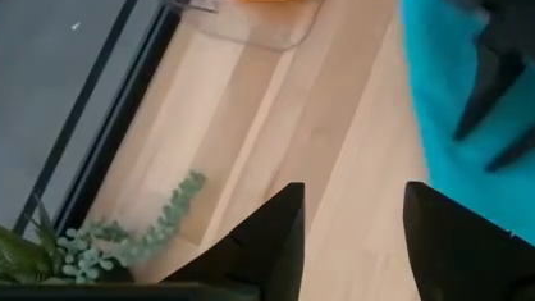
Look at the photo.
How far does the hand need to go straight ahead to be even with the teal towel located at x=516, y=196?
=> approximately 0.17 metres
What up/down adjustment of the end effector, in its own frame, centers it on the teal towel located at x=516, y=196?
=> down by 0.09 metres
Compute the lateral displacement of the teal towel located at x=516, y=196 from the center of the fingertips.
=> right by 0.13 metres
